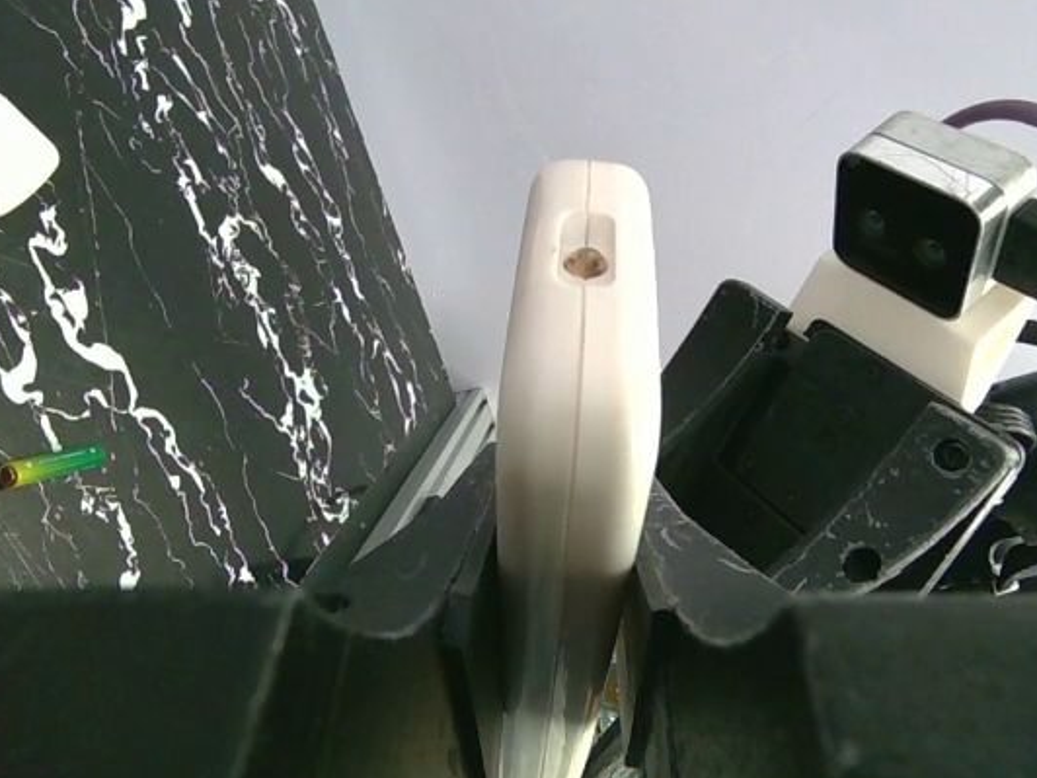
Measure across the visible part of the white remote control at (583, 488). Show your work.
Actual size ≈ 1.6 cm
Edge pixels: (498, 488), (650, 488)
Size in pixels = 650 - 498 = 152 px
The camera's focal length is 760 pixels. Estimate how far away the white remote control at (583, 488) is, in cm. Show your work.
Distance = focal length · actual size / size in pixels = 760 · 1.6 / 152 = 8.0 cm
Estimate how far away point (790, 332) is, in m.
0.220
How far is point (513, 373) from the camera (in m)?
0.077
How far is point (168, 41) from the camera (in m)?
0.452
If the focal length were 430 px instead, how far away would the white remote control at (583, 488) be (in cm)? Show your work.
Distance = focal length · actual size / size in pixels = 430 · 1.6 / 152 = 4.5 cm
